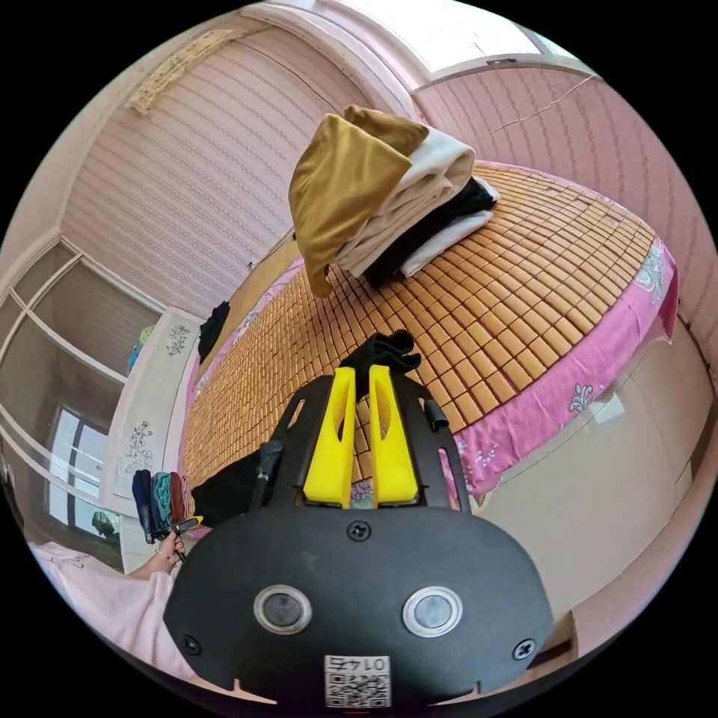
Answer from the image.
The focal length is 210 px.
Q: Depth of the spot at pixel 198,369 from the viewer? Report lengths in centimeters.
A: 127.2 cm
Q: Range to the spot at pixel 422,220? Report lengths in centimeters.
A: 27.3 cm
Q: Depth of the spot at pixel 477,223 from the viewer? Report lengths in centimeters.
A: 28.5 cm
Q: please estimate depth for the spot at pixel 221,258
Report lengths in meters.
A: 1.315 m
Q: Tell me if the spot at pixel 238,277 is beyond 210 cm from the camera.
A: nope
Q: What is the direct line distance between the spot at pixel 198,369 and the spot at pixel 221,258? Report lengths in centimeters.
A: 88.1 cm
